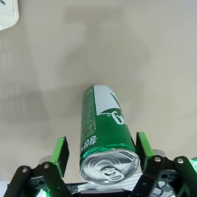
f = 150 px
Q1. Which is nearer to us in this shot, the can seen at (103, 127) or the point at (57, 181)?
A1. the point at (57, 181)

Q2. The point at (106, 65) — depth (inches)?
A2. ~8.3 in

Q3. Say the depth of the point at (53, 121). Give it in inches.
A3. ~9.6 in

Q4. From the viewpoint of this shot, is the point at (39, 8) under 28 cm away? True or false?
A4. true

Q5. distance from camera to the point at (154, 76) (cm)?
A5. ~22.5 cm

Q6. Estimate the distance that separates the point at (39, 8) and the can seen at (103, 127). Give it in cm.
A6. ~17.7 cm

